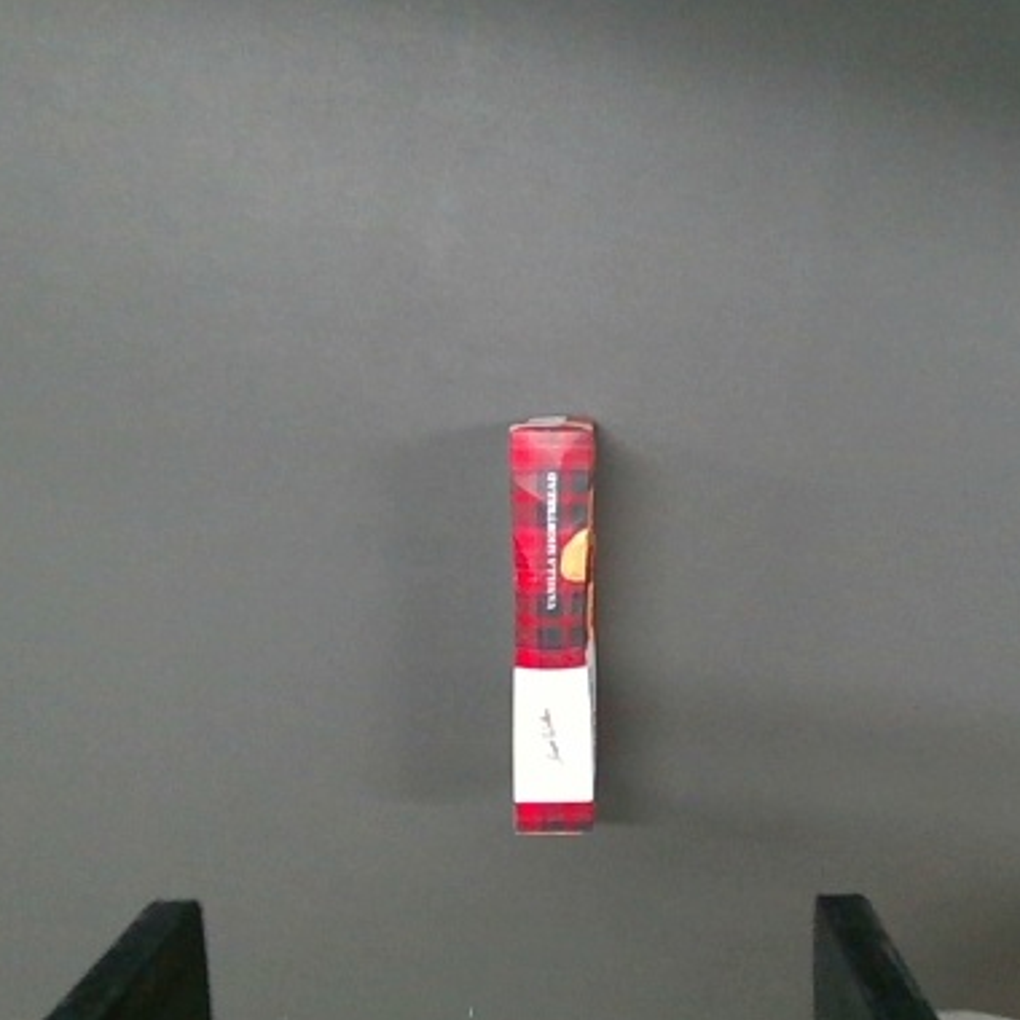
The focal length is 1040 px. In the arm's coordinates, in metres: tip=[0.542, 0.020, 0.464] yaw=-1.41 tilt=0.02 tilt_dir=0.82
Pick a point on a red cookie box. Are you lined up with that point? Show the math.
Red cookie box: pixel (551, 618)
Going straight down, the gripper lands at: (560, 567)
Error right in the picture ≈ -0.004 m
Error up in the picture ≈ -0.027 m
Picture right, in the arm's axes = (cos(yaw), sin(yaw)) = (cos(-1.41), sin(-1.41)) = (0.160, -0.987)
Picture up, in the arm's axes = (-sin(yaw), cos(yaw)) = (0.987, 0.160)
Move = error right × picture right + error up × picture up = -0.004 × (0.160, -0.987) + (-0.027) × (0.987, 0.160) = (-0.027, 0.000) m
Goal = tip + move = (0.542, 0.020) + (-0.027, 0.000) = (0.515, 0.020) m
Length of the move = √((-0.027)² + 0.000²) = 0.027 m
Lined up (within 0.02 m)? 0.027 ≥ 0.02, so no
